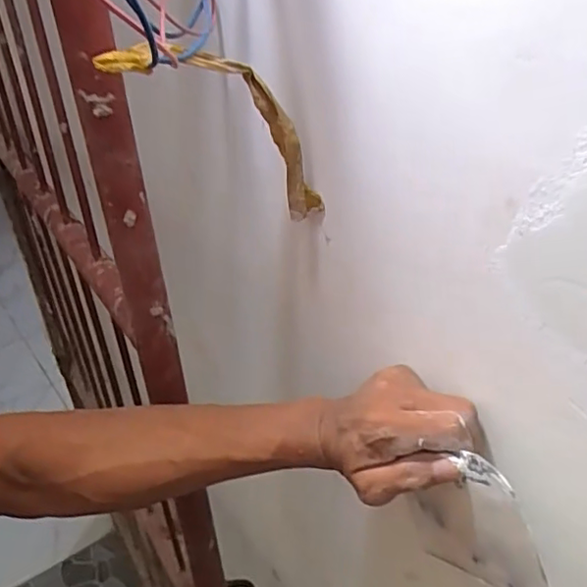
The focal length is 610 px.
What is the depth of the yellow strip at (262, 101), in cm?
38.2
